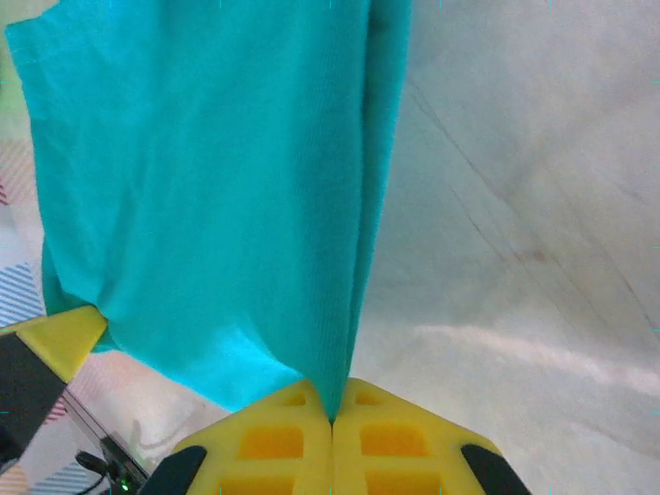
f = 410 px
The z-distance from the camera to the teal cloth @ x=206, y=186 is 6 inches.
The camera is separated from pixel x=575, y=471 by 4 inches.
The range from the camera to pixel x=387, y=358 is 6 inches.
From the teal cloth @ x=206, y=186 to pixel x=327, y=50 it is 3 inches.
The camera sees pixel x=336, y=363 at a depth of 4 inches.
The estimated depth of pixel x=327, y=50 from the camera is 4 inches.
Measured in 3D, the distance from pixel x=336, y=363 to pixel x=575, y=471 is 3 inches.
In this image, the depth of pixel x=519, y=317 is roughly 4 inches.
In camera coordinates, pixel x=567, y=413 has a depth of 4 inches.
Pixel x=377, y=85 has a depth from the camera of 4 inches.
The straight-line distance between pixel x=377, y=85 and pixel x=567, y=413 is 4 inches.
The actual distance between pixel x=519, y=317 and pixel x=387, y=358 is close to 2 inches.
